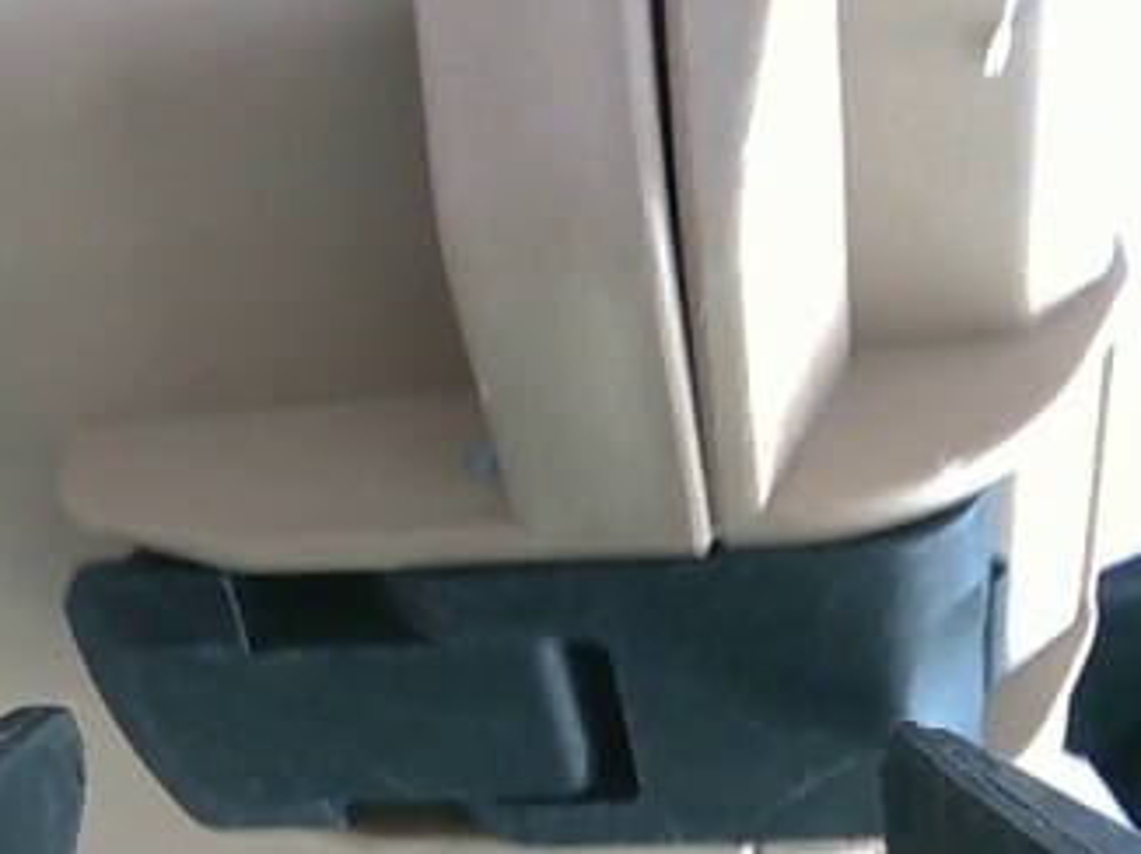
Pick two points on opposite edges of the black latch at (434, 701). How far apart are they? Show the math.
Physical size ~ 10.7 cm
Endpoints: (121, 722), (994, 664)
Apparent size = sqrt((994 - 121)**2 + (722 - 664)**2) = 875 px
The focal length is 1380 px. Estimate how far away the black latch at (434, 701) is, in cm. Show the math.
Distance from the camera = focal length * physical size / apparent size = 1380 * 10.7 / 875 = 16.9 cm
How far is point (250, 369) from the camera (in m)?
0.156
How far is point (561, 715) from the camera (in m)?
0.159
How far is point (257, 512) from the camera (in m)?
0.153
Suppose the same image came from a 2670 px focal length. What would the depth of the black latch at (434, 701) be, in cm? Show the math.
Distance from the camera = focal length * physical size / apparent size = 2670 * 10.7 / 875 = 32.7 cm
